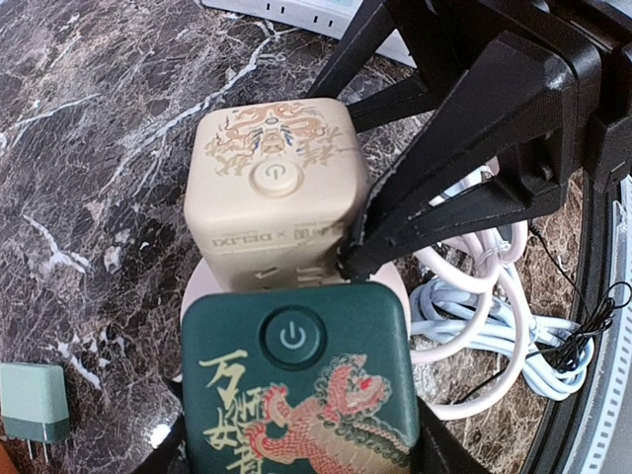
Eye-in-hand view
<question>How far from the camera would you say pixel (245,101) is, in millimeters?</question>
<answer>roughly 227 millimeters</answer>
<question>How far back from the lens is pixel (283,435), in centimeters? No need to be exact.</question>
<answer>roughly 7 centimeters</answer>
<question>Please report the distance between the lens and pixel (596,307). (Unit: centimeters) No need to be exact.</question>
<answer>roughly 23 centimeters</answer>
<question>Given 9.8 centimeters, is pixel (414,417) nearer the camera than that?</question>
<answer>yes</answer>
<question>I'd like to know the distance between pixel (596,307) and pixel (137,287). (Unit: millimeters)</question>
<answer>roughly 372 millimeters</answer>
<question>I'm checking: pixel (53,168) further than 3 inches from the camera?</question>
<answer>yes</answer>
